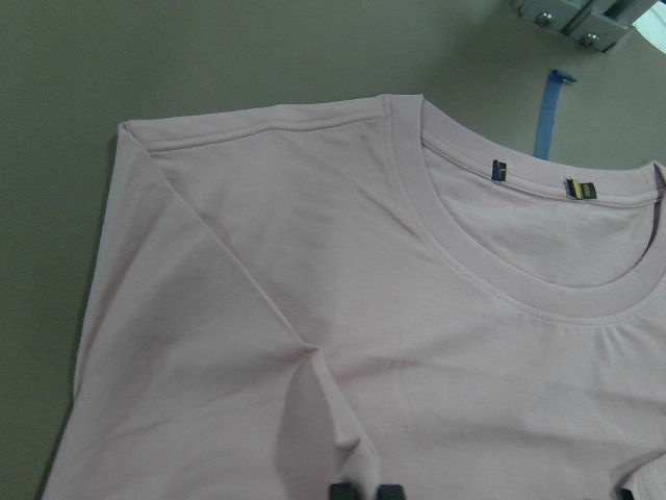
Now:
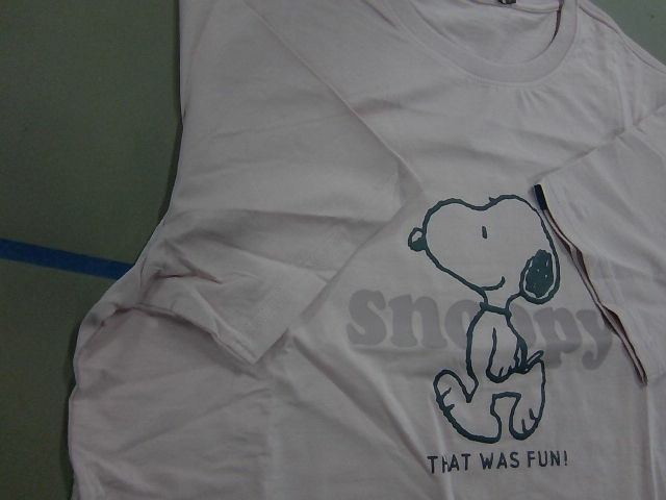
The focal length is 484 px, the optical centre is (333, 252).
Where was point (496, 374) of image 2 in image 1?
out of view
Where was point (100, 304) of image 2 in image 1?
out of view
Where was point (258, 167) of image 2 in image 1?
[183, 478]
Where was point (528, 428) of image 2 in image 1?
out of view
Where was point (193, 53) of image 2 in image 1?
[112, 294]
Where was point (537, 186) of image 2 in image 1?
[625, 490]
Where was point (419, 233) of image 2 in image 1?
out of view
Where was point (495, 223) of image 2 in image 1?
out of view
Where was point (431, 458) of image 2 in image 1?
out of view
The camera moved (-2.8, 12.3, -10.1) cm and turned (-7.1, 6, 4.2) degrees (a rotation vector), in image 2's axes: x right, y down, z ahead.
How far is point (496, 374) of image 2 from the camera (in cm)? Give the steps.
Same point in image 1: out of view, so can't triangulate
Depth by eye ≈ 32.3 cm
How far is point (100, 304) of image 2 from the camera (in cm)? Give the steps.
Same point in image 1: out of view, so can't triangulate
Depth by eye ≈ 24.9 cm
